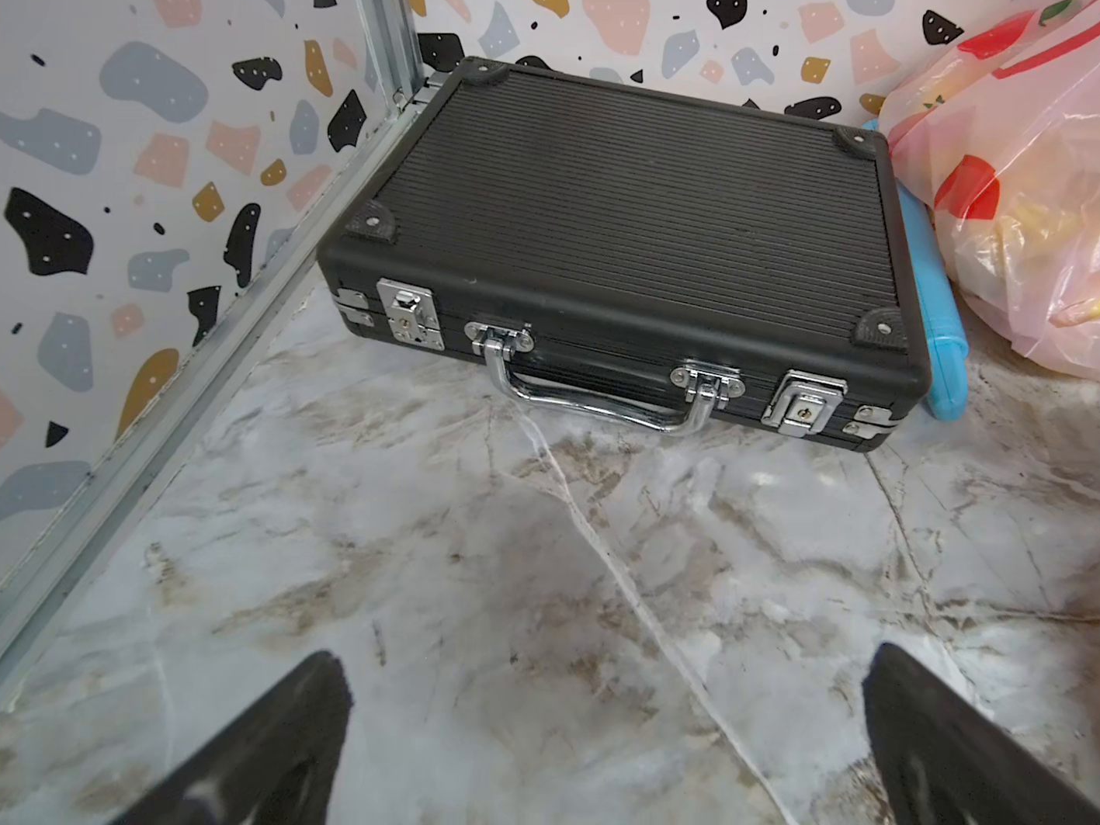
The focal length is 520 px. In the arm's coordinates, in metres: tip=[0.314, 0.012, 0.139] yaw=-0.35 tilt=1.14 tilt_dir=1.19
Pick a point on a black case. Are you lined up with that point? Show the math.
Black case: pixel (620, 215)
Going straight down, the gripper lands at: (578, 747)
Error right in the image ≈ 0.012 m
Error up in the image ≈ 0.210 m
Image right, in the arm's axes = (cos(yaw), sin(yaw)) = (cos(-0.35), sin(-0.35)) = (0.939, -0.343)
Image up, in the arm's axes = (-sin(yaw), cos(yaw)) = (0.343, 0.939)
Move = error right × image right + error up × image up = 0.012 × (0.939, -0.343) + 0.210 × (0.343, 0.939) = (0.083, 0.193) m
Goal = tip + move = (0.314, 0.012) + (0.083, 0.193) = (0.397, 0.205) m
Distance to move = √(0.083² + 0.193²) = 0.210 m
Lined up (within 0.02 m)? 0.210 ≥ 0.02, so no
